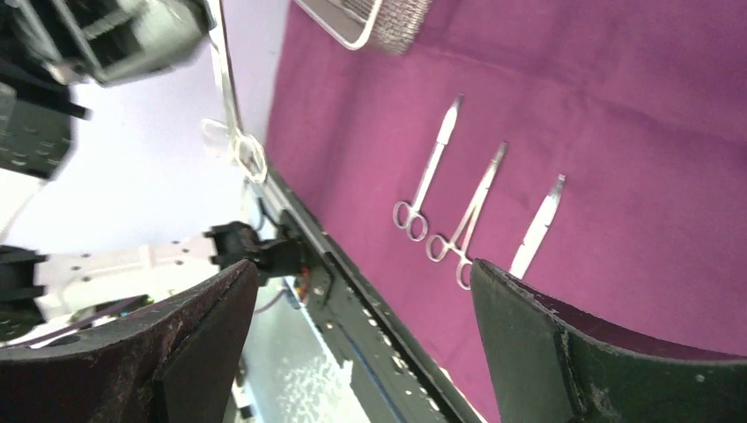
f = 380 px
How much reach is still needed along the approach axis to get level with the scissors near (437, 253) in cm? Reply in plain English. Only counting the approach direction, the scissors near (437, 253) is forward of the fingertip plane by 14.5 centimetres.
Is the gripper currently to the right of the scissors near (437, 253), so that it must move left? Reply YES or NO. NO
